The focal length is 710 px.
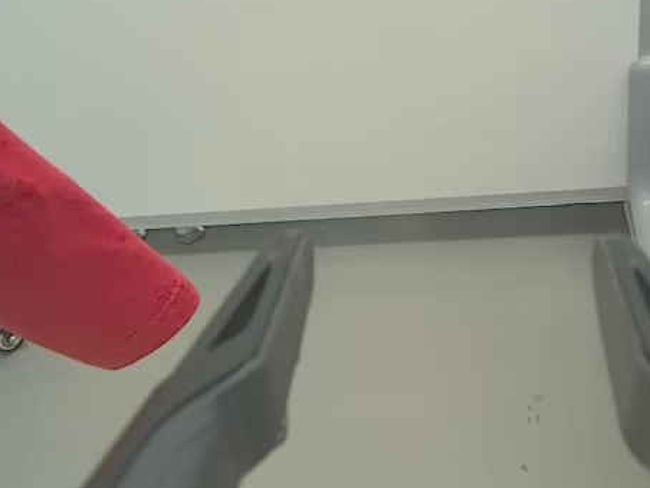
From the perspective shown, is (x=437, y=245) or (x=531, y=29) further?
(x=437, y=245)

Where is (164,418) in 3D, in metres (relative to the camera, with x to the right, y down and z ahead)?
(-0.018, 0.019, 0.084)

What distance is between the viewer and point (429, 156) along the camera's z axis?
0.785 m

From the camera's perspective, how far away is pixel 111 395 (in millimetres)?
816

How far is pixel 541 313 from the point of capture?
2.446 feet

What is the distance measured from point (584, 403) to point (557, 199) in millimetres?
245

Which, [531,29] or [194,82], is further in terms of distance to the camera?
[194,82]

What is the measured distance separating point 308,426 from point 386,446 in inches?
3.32

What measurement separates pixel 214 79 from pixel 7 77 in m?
0.244

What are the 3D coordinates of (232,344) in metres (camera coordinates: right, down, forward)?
(-0.011, 0.013, 0.094)

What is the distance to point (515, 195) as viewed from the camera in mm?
793

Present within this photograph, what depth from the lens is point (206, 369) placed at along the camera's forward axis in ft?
0.296

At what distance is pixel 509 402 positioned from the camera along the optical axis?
2.197 feet

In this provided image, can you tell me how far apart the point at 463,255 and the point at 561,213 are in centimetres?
14.1

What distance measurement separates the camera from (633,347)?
8.5 centimetres

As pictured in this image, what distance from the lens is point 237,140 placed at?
82.8cm

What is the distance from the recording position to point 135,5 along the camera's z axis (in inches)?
29.26

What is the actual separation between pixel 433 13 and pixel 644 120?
0.244 metres

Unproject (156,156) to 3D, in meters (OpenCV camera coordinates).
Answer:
(-0.197, -0.105, 0.867)

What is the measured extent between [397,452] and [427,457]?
0.030m
